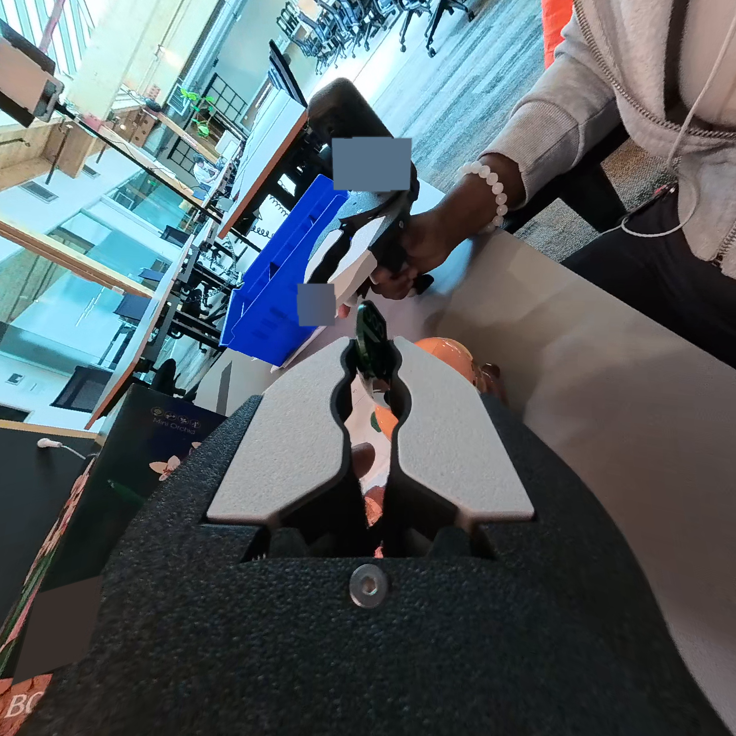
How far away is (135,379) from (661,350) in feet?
10.77

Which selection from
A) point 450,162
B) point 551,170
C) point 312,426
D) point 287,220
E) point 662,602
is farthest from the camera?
point 450,162

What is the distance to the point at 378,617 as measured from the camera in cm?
4.7

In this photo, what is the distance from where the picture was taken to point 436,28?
279.8cm

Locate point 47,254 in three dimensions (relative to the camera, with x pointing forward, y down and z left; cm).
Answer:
(360.8, -128.7, 360.3)

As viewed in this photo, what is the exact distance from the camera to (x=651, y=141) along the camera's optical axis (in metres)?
0.21

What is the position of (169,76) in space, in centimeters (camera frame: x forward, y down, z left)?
(481.4, -443.9, 301.4)

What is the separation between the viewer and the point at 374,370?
0.13 m

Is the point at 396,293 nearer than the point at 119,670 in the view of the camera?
No

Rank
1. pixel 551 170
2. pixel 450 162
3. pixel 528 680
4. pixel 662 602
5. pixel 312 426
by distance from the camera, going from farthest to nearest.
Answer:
pixel 450 162
pixel 551 170
pixel 662 602
pixel 312 426
pixel 528 680

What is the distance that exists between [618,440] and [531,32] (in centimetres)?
271.7

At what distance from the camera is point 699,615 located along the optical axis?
5.49 inches

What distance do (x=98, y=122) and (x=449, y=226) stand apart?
7.02 meters

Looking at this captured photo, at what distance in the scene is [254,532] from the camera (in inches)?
2.44

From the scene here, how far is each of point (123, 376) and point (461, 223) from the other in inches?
97.20

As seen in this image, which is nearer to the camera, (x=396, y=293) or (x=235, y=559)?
(x=235, y=559)

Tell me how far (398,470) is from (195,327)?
3.81 meters

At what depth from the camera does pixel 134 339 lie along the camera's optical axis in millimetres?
2668

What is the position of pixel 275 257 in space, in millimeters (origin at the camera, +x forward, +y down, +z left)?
(620, -215, 179)

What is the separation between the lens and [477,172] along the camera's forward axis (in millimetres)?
315

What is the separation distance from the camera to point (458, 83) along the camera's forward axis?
2.23 metres

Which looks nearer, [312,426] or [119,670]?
[119,670]

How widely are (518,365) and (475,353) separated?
4.2cm
